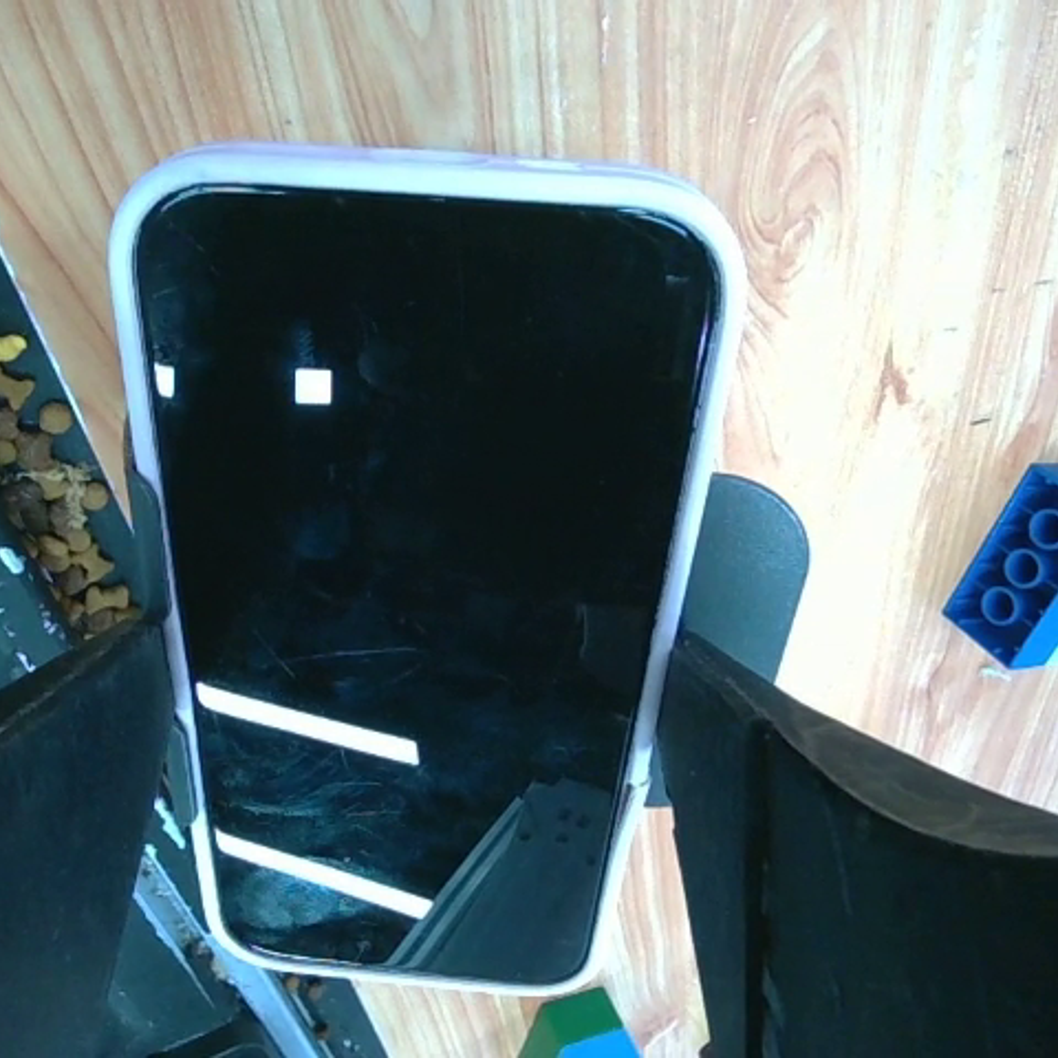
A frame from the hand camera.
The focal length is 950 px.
What's the grasp width for the phone (centimeters)? Roughly is fine. 7 centimeters
